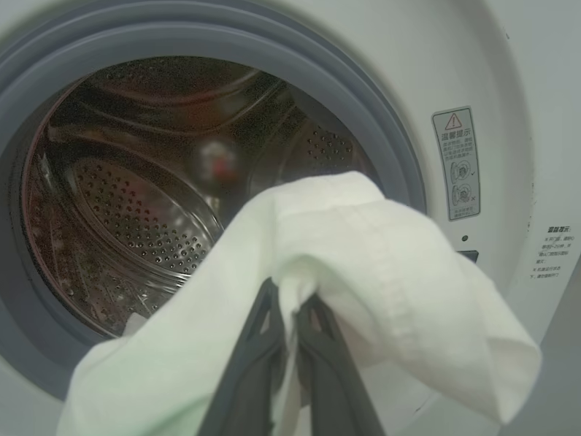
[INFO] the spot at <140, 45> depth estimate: 19.4 cm
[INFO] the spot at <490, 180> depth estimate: 25.8 cm
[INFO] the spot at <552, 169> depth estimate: 24.2 cm
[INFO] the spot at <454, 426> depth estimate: 34.2 cm
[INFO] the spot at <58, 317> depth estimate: 29.7 cm
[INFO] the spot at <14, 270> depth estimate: 25.5 cm
